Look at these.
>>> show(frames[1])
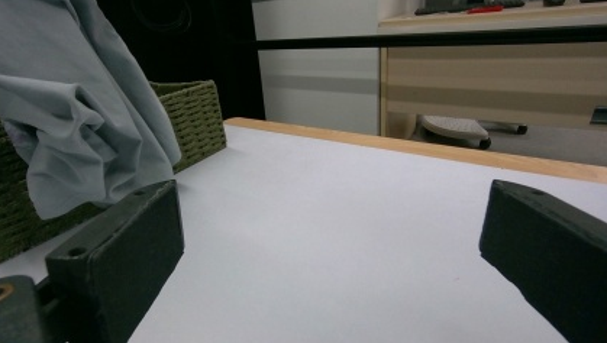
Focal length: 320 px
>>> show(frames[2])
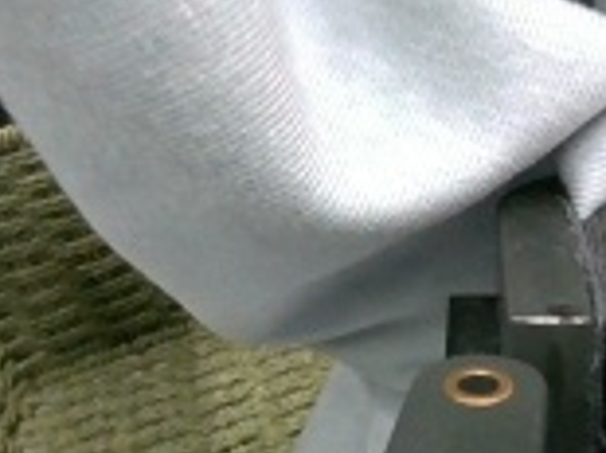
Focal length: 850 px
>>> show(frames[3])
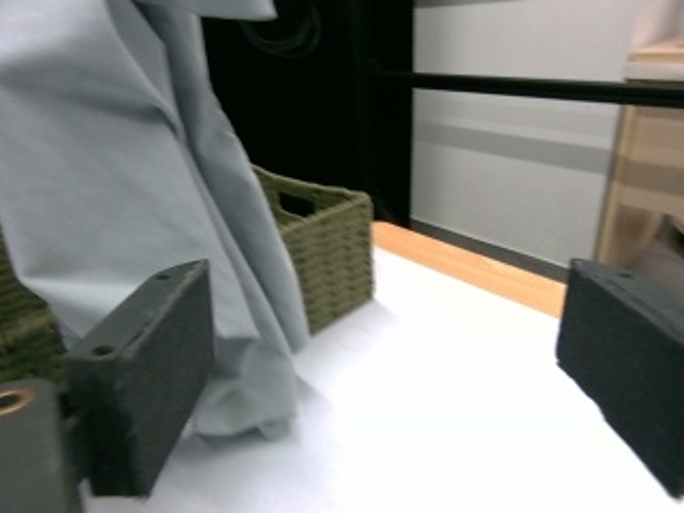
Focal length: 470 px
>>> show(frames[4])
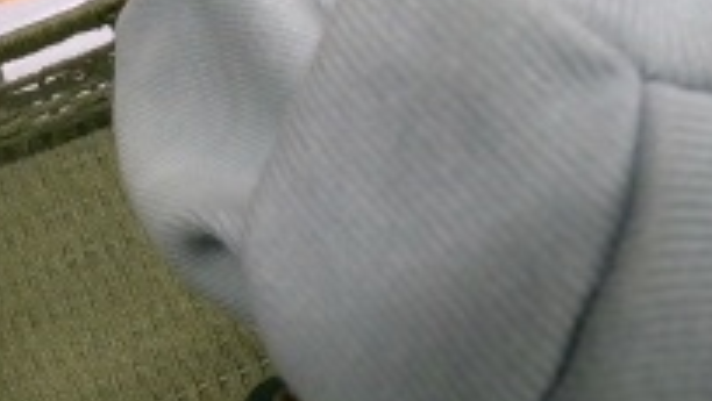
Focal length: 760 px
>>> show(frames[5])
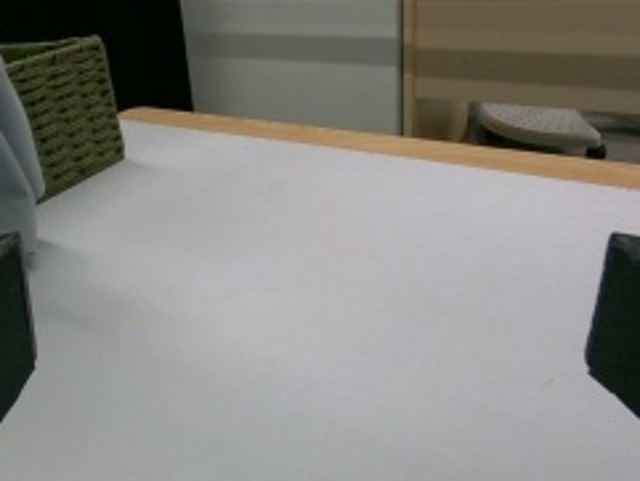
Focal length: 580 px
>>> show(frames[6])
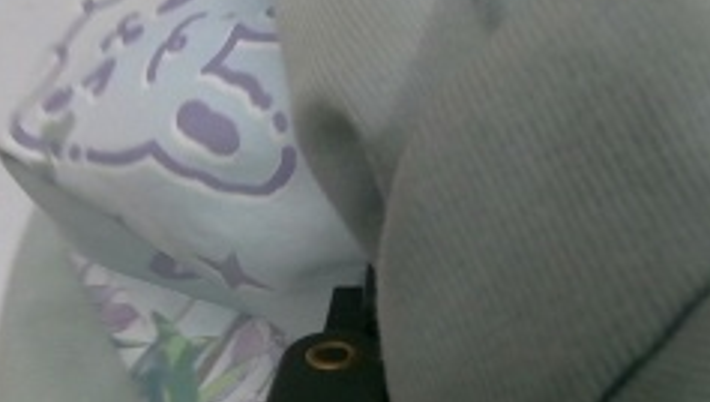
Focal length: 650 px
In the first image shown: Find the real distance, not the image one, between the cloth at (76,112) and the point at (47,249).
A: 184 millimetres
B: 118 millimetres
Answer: A: 184 millimetres
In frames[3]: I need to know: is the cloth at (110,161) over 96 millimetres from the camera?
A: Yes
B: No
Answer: A: Yes
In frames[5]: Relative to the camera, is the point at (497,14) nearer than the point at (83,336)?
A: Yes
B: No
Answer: B: No
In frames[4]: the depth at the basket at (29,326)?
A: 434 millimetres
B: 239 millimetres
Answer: A: 434 millimetres
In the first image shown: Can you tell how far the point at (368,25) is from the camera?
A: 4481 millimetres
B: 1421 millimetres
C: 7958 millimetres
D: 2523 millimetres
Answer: B: 1421 millimetres
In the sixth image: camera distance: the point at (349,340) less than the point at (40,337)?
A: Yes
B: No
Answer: A: Yes
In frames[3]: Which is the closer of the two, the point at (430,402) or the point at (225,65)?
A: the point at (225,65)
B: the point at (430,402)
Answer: B: the point at (430,402)
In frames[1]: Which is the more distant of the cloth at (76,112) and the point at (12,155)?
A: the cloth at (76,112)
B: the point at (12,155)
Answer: B: the point at (12,155)
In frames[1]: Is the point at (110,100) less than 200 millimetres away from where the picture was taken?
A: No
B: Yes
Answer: A: No
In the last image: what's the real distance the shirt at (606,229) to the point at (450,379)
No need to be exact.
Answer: 22 millimetres
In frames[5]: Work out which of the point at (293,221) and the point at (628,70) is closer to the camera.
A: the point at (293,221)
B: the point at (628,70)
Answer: A: the point at (293,221)
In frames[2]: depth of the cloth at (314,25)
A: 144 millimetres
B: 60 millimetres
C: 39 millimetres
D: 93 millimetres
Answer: D: 93 millimetres
